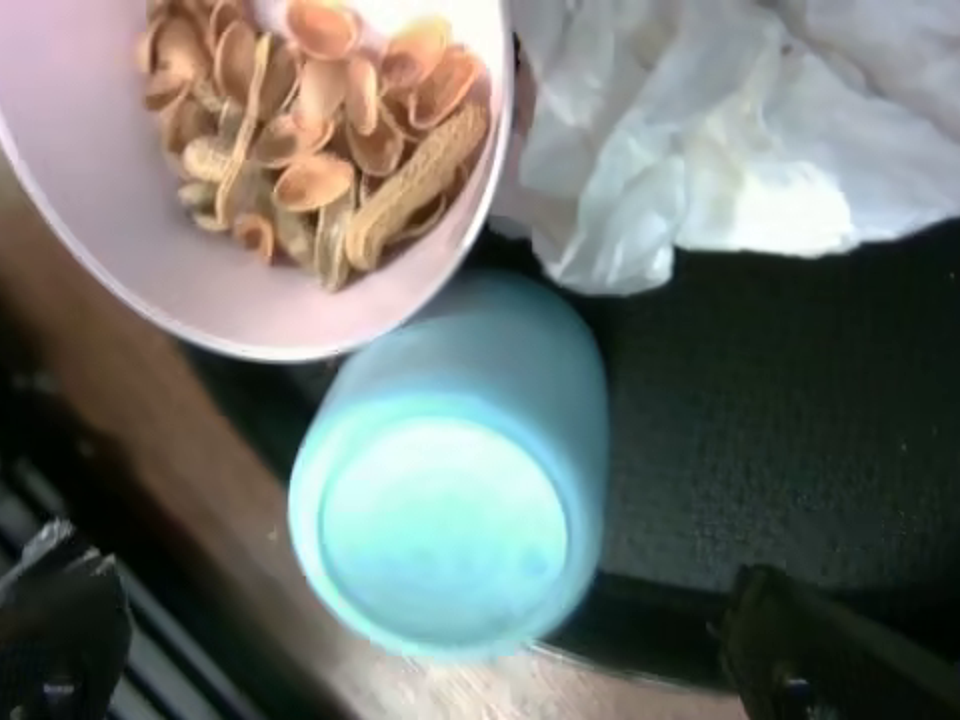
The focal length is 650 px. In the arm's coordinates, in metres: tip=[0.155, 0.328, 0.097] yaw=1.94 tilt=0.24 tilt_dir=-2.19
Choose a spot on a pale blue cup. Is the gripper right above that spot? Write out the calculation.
Pale blue cup: pixel (445, 509)
Spot straight below the gripper: (443, 532)
Error right in the picture ≈ 0.000 m
Error up in the picture ≈ 0.004 m
Picture right, in the arm's axes = (cos(yaw), sin(yaw)) = (cos(1.94), sin(1.94)) = (-0.361, 0.933)
Picture up, in the arm's axes = (-sin(yaw), cos(yaw)) = (-0.933, -0.361)
Move = error right · picture right + error up · picture up = 0.000 · (-0.361, 0.933) + 0.004 · (-0.933, -0.361) = (-0.004, -0.001) m
Target = tip + move = (0.155, 0.328) + (-0.004, -0.001) = (0.151, 0.327) m
Distance to move = √((-0.004)² + (-0.001)²) = 0.004 m
Lined up (within 0.02 m)? 0.004 < 0.02, so yes
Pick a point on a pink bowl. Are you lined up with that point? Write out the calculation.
Pink bowl: pixel (115, 261)
Spot straight below the gripper: (443, 532)
Error right in the picture ≈ -0.085 m
Error up in the picture ≈ 0.043 m
Picture right, in the arm's axes = (cos(yaw), sin(yaw)) = (cos(1.94), sin(1.94)) = (-0.361, 0.933)
Picture up, in the arm's axes = (-sin(yaw), cos(yaw)) = (-0.933, -0.361)
Move = error right · picture right + error up · picture up = -0.085 · (-0.361, 0.933) + 0.043 · (-0.933, -0.361) = (-0.009, -0.095) m
Target = tip + move = (0.155, 0.328) + (-0.009, -0.095) = (0.146, 0.233) m
Distance to move = √((-0.009)² + (-0.095)²) = 0.095 m
Lined up (within 0.02 m)? 0.095 ≥ 0.02, so no
